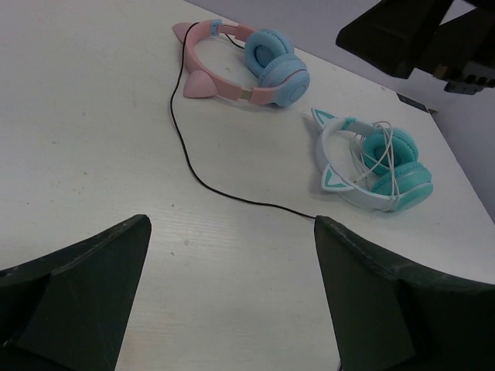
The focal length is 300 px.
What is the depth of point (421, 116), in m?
0.77
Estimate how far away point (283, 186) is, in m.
0.42
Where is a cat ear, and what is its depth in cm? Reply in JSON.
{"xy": [199, 85], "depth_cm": 43.8}
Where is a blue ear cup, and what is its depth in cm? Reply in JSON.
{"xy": [413, 177], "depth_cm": 44.7}
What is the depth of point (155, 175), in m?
0.34
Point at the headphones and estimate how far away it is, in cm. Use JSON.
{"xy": [282, 75], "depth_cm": 46.0}
